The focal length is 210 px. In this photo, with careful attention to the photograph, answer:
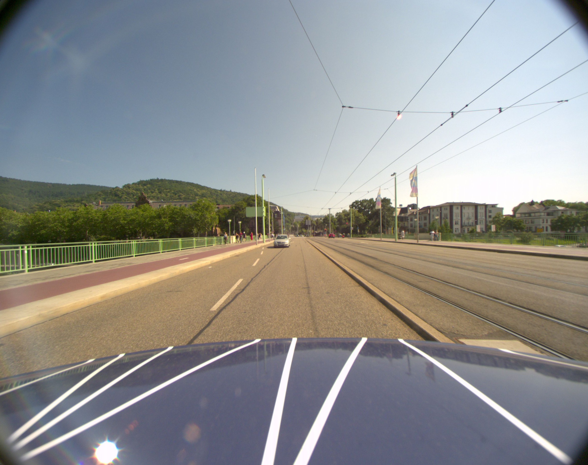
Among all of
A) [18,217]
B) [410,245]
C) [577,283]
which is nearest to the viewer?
[577,283]

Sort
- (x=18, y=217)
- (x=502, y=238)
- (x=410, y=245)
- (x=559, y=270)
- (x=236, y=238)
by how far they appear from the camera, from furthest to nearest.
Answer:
1. (x=18, y=217)
2. (x=236, y=238)
3. (x=410, y=245)
4. (x=502, y=238)
5. (x=559, y=270)

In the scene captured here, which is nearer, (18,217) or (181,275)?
(181,275)

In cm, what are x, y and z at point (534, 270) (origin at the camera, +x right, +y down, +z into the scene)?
(984, 147, 849)

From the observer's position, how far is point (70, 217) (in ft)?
225

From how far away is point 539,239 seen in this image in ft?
56.5

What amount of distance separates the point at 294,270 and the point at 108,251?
10002mm

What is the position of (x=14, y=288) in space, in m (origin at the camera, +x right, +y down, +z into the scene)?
(-8.31, 1.57, 6.12)

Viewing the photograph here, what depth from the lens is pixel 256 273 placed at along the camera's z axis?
887 centimetres

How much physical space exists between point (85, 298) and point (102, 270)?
5028mm

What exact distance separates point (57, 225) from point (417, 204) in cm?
10558

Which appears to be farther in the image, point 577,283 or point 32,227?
point 32,227

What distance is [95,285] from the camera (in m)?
6.43

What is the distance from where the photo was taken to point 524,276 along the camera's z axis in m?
6.94

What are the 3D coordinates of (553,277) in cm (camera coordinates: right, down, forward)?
(821, 135, 656)

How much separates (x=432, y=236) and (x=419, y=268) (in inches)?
966

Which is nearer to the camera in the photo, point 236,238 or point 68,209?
point 236,238

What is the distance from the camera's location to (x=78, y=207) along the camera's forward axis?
7173 cm

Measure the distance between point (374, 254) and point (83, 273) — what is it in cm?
1507

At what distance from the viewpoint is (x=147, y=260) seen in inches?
484

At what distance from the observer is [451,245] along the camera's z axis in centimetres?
2132

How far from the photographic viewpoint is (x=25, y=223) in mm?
68484

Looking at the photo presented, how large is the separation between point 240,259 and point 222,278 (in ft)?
19.4
